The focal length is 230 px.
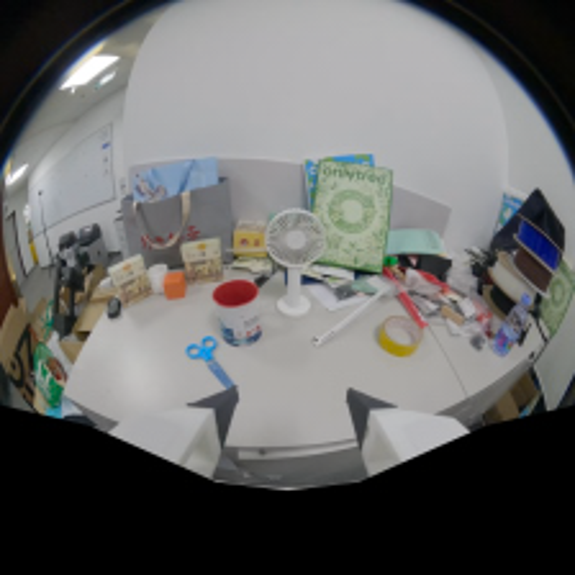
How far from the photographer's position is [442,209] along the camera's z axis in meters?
0.660

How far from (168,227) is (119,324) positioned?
0.274 meters

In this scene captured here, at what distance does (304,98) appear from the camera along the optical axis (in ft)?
1.537

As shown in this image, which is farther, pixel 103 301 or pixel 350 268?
pixel 103 301

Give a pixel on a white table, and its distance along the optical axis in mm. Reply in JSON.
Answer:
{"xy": [296, 378], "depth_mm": 337}

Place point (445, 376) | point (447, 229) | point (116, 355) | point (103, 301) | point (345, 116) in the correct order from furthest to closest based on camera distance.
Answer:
point (103, 301) → point (447, 229) → point (345, 116) → point (116, 355) → point (445, 376)

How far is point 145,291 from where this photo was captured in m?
0.498

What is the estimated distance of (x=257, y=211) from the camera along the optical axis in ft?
2.183

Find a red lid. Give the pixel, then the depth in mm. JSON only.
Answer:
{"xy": [234, 293], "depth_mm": 416}

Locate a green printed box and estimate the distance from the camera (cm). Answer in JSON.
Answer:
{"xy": [350, 214], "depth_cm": 54.6}

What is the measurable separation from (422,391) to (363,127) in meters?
0.702

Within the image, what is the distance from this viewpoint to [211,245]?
20.00 inches

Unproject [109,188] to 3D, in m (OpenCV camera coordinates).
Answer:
(-2.386, -1.345, 2.011)

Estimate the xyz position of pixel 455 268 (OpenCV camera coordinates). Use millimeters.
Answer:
(485, -60, 512)

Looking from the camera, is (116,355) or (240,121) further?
(240,121)

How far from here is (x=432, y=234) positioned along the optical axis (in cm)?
60.6

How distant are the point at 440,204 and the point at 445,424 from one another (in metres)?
0.859

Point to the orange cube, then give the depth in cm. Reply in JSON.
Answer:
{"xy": [175, 286], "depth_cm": 48.8}

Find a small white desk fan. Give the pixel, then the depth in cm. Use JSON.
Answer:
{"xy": [296, 257], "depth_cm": 40.8}

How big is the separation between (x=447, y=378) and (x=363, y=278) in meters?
0.322

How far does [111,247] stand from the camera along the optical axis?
253.0 centimetres

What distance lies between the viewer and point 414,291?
0.494 m

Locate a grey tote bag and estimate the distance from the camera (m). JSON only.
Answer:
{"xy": [173, 219], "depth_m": 0.491}
